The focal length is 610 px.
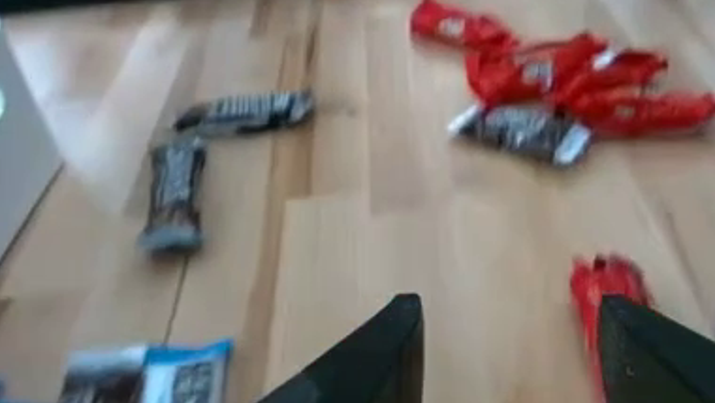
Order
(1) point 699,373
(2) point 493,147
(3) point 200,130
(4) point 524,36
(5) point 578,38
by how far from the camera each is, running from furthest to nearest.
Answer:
(4) point 524,36 → (3) point 200,130 → (5) point 578,38 → (2) point 493,147 → (1) point 699,373

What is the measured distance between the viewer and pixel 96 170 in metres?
0.373

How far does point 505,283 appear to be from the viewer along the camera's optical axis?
0.847ft

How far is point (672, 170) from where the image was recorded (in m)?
0.291

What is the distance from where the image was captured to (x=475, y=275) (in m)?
0.265

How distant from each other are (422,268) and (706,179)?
151 mm

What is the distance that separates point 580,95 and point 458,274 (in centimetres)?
12.8

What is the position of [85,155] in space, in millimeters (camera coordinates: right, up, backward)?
(-156, 27, -386)

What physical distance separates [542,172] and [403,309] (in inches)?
9.04

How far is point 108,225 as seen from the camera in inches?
13.17

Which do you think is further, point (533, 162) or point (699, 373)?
point (533, 162)

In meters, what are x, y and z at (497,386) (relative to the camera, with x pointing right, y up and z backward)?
(0.053, -0.070, -0.223)

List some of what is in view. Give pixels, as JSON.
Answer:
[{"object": "red bar", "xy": [593, 283]}]

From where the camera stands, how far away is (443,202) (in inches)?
11.92

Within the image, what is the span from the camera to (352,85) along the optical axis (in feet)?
1.308

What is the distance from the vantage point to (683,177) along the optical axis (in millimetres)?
286

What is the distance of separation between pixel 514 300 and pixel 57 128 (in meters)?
0.310
